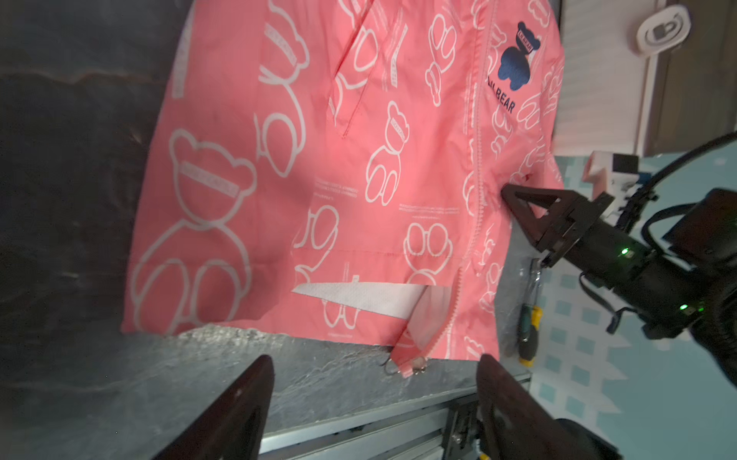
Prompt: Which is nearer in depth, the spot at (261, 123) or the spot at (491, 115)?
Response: The spot at (261, 123)

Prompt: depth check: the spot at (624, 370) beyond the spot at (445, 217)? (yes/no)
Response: Yes

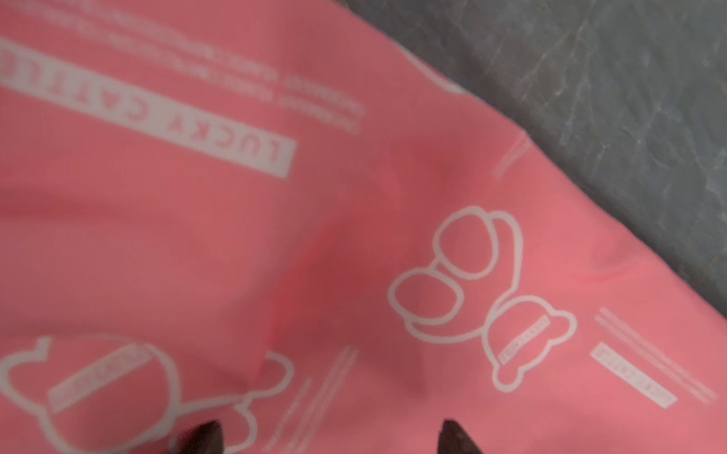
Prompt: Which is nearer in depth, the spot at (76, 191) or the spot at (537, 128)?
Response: The spot at (76, 191)

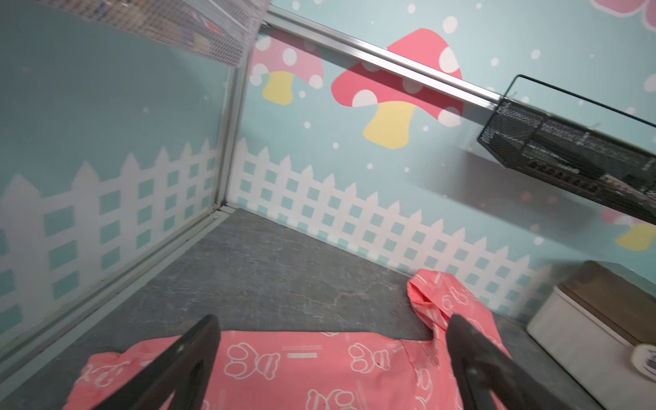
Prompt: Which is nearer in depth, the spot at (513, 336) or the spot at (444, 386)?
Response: The spot at (444, 386)

